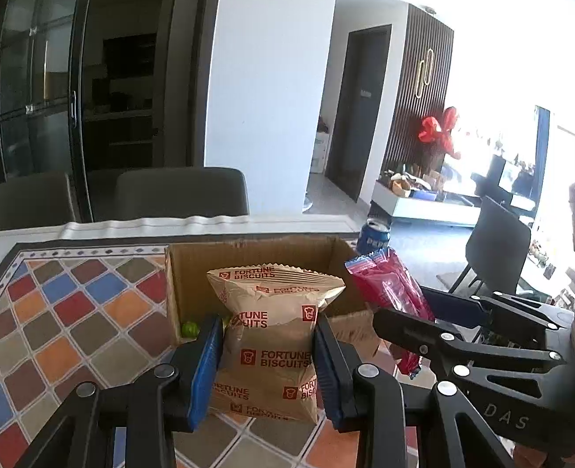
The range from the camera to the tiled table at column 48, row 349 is 0.26 meters.
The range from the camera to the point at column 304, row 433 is 0.26 meters.
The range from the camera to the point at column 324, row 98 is 3.55 meters.
